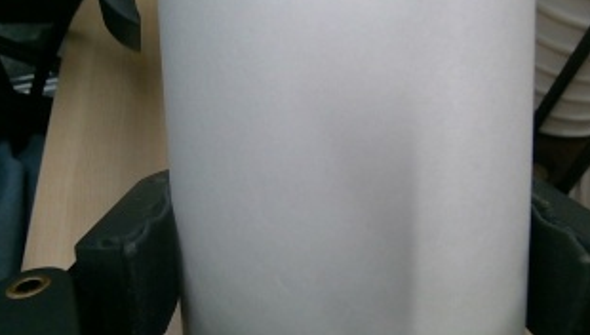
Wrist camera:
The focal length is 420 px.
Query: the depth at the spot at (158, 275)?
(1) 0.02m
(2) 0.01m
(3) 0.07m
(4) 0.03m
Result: 3
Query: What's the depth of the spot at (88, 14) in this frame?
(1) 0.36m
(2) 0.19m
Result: 1
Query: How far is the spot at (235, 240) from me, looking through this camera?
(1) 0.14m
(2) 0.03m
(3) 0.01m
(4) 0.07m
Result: 4
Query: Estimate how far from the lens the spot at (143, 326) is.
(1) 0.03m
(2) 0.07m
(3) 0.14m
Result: 2
